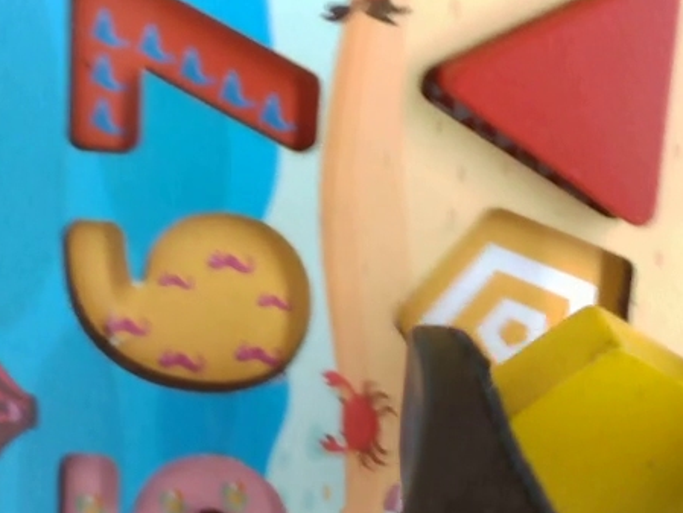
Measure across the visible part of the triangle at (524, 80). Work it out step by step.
Real size ≈ 3.3 cm
Edges: (433, 70), (669, 98)
Size in the image = √((669 - 433)² + (98 - 70)²) = 238 px
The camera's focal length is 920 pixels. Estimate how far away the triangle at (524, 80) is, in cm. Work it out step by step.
Distance = focal length · real size / size in the image = 920 · 3.3 / 238 = 12.8 cm
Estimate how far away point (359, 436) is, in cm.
15.0
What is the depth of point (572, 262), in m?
0.14
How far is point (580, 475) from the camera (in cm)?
11.2
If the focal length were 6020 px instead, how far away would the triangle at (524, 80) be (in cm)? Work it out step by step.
Distance = focal length · real size / size in the image = 6020 · 3.3 / 238 = 83.5 cm
